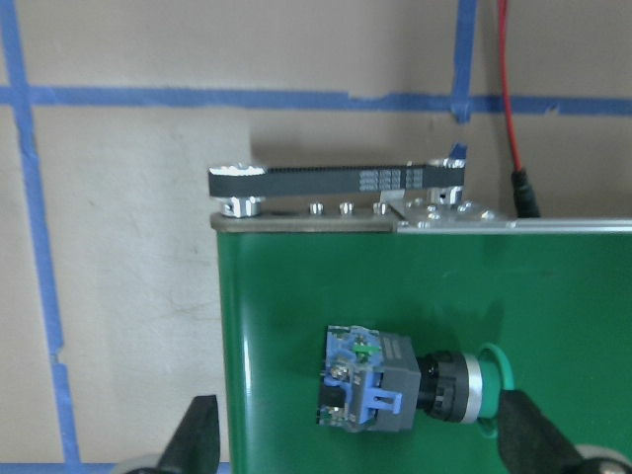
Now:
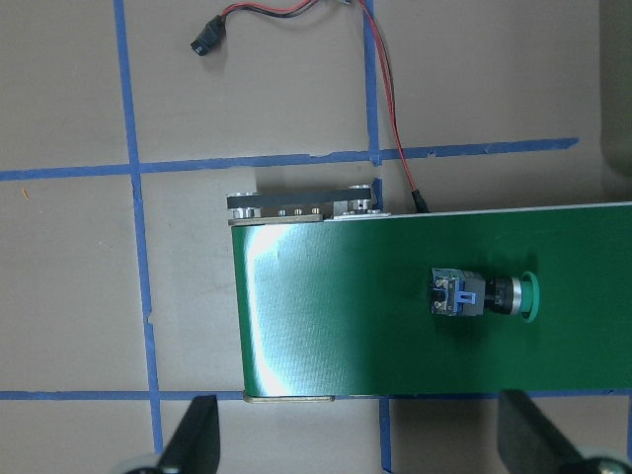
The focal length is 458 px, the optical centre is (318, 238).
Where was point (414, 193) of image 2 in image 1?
[517, 175]
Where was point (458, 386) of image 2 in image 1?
out of view
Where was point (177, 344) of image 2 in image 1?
[109, 395]
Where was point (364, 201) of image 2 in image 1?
[453, 191]
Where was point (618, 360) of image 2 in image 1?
out of view
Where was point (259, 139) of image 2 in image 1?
[259, 59]
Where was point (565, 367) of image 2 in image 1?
out of view
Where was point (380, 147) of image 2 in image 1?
[471, 91]
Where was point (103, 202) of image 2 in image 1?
out of view
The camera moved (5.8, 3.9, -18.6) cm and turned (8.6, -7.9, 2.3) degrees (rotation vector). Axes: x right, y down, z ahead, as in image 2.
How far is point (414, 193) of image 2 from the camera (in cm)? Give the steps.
Same point in image 1: (517, 175)
Lens distortion: small
With the camera's turn undone = (517, 175) rotated by (-8.6, 7.9, -2.3) degrees = (593, 232)
Shift in x = 593 - 414 = 179 px
Pixels from centre = 593 - 318 = 275 px
Depth = (focal length * move right - pixels from centre * move ahead) / shift = (458 * 5.8 - 275 * (-18.6)) / 179 = (2656.4 - (-5115)) / 179 = 7771.4 / 179 = 43.4 cm
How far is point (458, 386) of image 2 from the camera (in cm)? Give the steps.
Same point in image 1: out of view, so can't triangulate
Estimated depth ~ 38.3 cm
